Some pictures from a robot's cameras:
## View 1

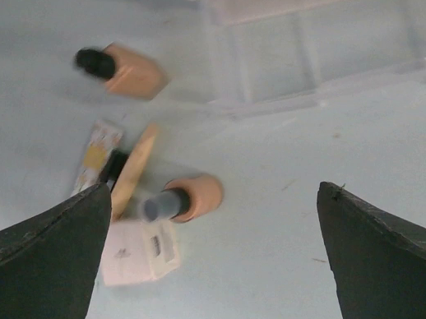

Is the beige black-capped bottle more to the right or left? left
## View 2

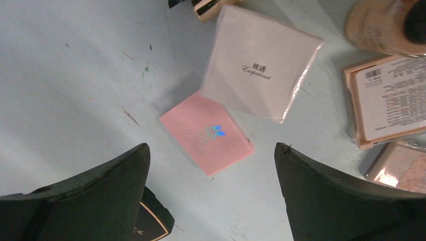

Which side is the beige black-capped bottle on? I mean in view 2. right
